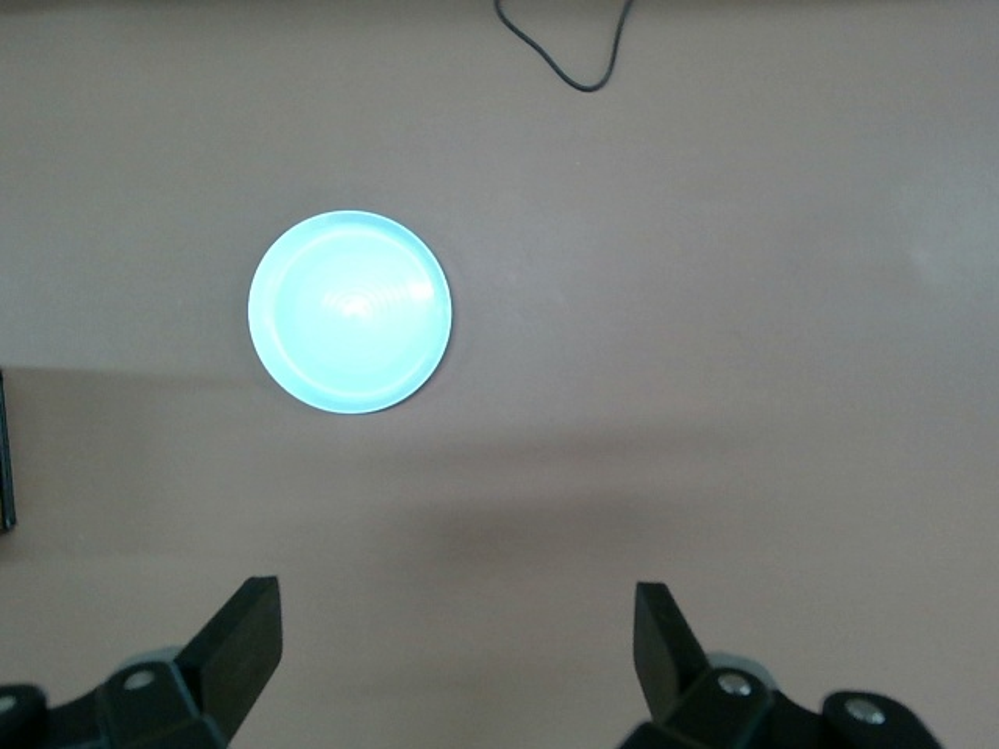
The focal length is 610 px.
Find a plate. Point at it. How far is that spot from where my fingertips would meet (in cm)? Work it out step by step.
Where the fingertips would meet: at (463, 596), depth: about 16.4 cm
Plate: at (348, 292), depth: about 56.1 cm
Forward = object depth - fingertip depth = 56.1 - 16.4 = 39.7 cm
Right of the fingertips: about -13.3 cm
Down from the fingertips: about -13.8 cm
Straight-line distance = sqrt(forward^2 + right^2 + down^2) = sqrt(39.7^2 + (-13.3)^2 + (-13.8)^2) = 44.1 cm
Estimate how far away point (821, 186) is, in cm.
57.1
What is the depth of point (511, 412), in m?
0.580
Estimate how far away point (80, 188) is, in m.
0.559
